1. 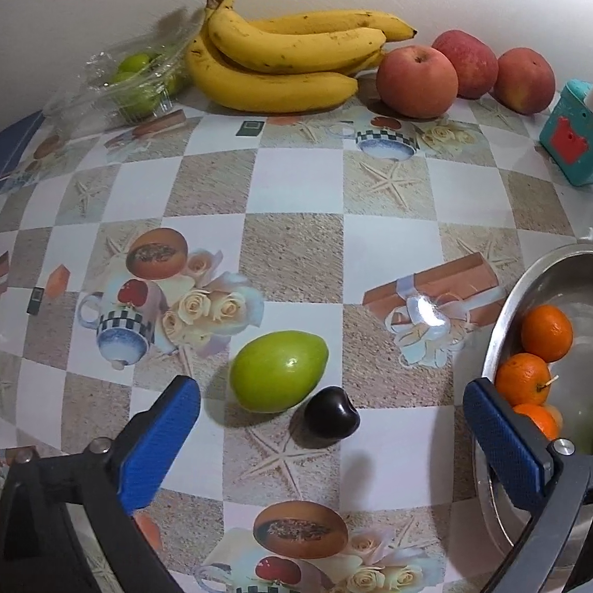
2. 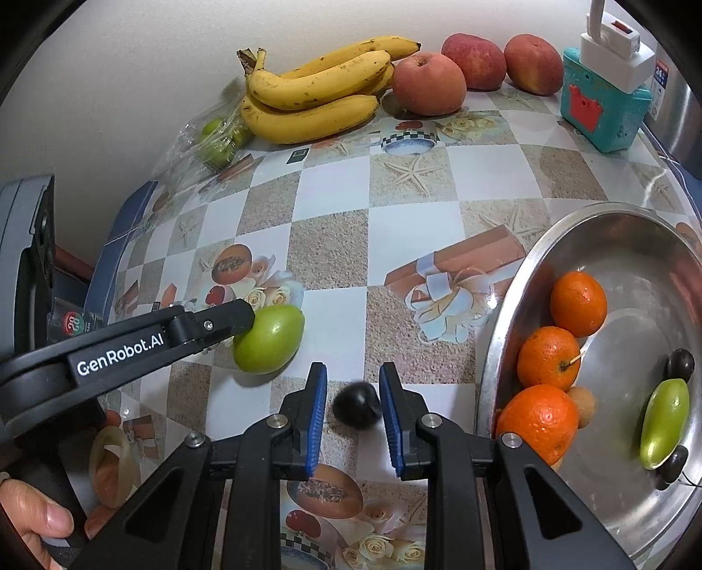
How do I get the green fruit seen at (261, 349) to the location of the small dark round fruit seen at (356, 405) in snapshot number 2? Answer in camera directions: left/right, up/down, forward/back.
0.056 metres right / 0.027 metres down / 0.017 metres back

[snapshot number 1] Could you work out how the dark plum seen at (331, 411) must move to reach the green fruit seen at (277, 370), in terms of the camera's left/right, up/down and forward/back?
0.025 metres left / 0.023 metres up / 0.005 metres back

